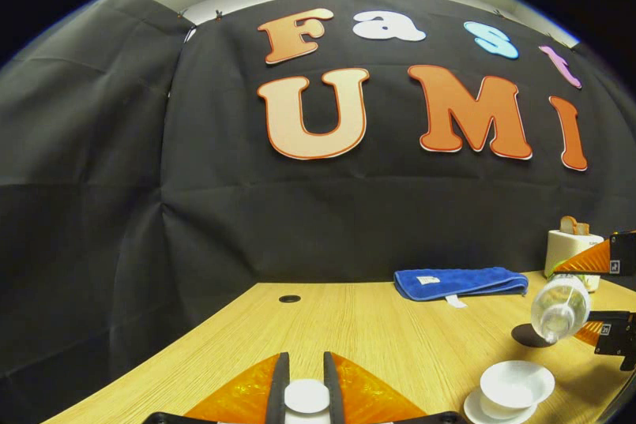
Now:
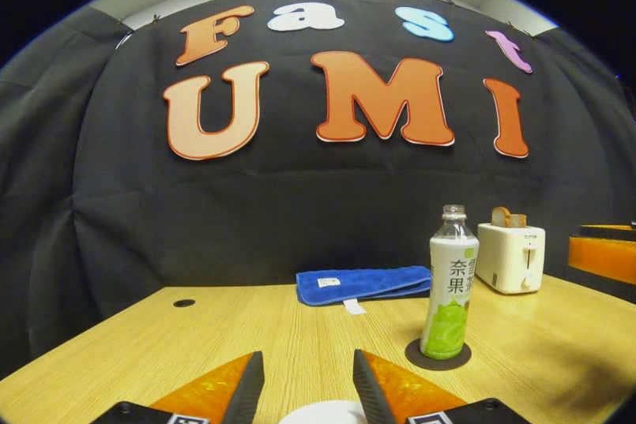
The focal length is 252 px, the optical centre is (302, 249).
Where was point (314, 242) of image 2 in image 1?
[414, 243]
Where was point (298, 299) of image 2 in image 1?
[401, 295]
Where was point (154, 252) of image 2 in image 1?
[252, 248]
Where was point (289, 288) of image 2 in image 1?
[387, 285]
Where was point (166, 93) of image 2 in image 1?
[260, 91]
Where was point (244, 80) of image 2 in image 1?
[346, 85]
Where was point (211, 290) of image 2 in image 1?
[309, 286]
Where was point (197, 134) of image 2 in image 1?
[302, 135]
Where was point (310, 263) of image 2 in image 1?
[405, 262]
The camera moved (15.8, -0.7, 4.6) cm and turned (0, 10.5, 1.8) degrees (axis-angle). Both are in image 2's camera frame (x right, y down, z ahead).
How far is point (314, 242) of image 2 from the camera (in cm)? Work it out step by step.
Match in image 1: (414, 243)
Lens distortion: too large to triangulate
Depth by eye ≈ 65.7 cm
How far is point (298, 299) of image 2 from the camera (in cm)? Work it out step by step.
Match in image 1: (401, 295)
Lens distortion: too large to triangulate
Depth by eye ≈ 59.6 cm
